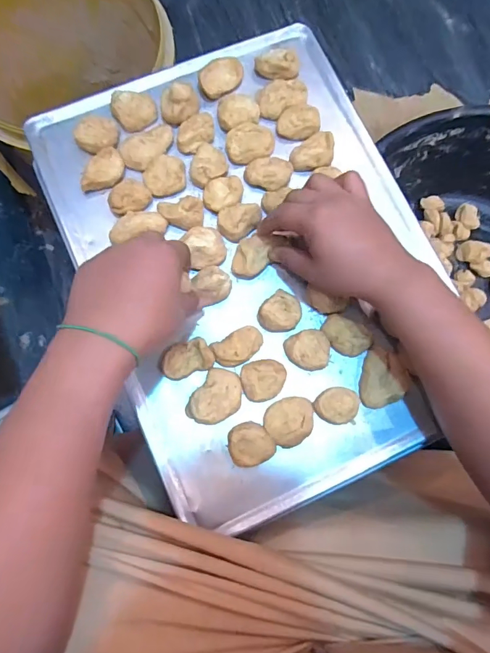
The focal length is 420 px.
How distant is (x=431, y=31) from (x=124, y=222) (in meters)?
0.874

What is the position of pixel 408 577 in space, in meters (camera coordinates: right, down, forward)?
(0.138, 0.212, 0.352)

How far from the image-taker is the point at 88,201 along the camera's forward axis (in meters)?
0.411

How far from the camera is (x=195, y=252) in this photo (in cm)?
39.2

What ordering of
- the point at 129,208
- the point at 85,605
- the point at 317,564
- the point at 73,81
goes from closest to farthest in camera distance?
the point at 85,605 → the point at 317,564 → the point at 129,208 → the point at 73,81

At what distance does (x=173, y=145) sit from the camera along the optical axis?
431 mm

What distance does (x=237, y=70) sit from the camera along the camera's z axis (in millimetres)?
438

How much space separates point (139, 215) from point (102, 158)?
0.223 feet

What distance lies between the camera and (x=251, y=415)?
0.385 meters

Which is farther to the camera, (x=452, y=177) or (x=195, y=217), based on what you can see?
(x=452, y=177)

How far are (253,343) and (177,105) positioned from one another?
249 mm

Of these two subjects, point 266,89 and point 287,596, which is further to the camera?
point 266,89

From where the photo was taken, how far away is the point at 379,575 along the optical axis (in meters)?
0.356

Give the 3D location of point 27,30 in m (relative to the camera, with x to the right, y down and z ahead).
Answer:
(-0.311, -0.424, 0.596)

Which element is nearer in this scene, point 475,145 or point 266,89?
point 266,89

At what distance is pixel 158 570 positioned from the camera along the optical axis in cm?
31.1

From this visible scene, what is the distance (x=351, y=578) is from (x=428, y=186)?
27.33 inches

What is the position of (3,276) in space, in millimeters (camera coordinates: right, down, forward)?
(-463, -96, 798)

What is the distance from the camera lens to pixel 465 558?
0.351 metres

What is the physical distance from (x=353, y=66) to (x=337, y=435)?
31.90 inches

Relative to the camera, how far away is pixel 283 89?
433 mm

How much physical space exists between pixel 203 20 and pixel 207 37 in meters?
0.028

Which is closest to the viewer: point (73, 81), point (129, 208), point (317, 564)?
point (317, 564)
